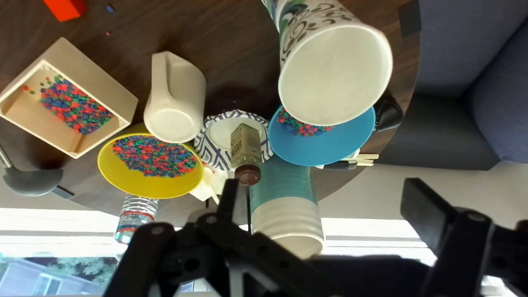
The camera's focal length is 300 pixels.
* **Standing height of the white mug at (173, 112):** 102 mm.
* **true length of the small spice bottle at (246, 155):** 108 mm.
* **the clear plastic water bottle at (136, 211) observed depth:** 564 mm.
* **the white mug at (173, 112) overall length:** 126 mm.
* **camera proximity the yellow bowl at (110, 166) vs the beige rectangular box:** The beige rectangular box.
